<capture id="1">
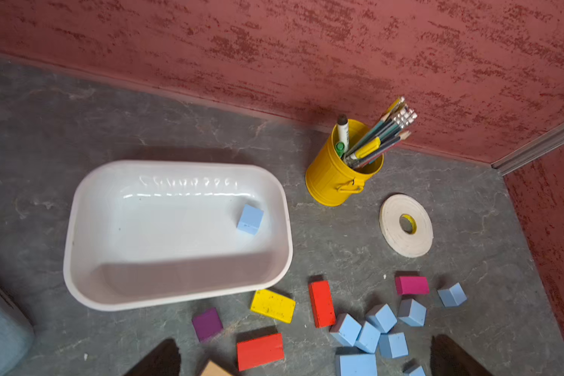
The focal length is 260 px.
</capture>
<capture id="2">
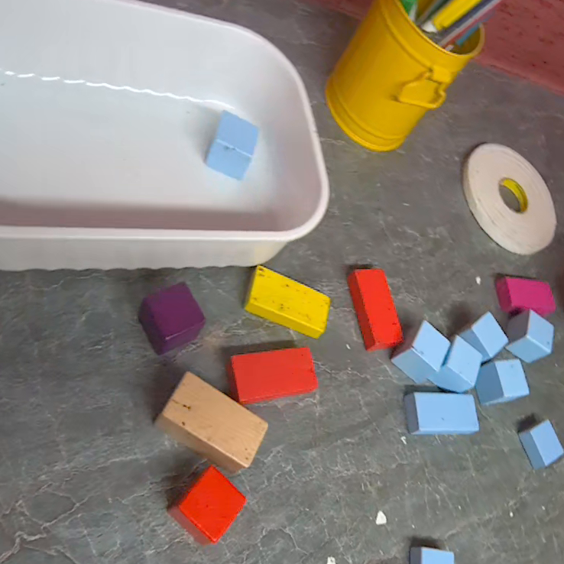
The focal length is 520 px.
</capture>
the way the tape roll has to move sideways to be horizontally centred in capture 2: left.
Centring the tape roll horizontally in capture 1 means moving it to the left.
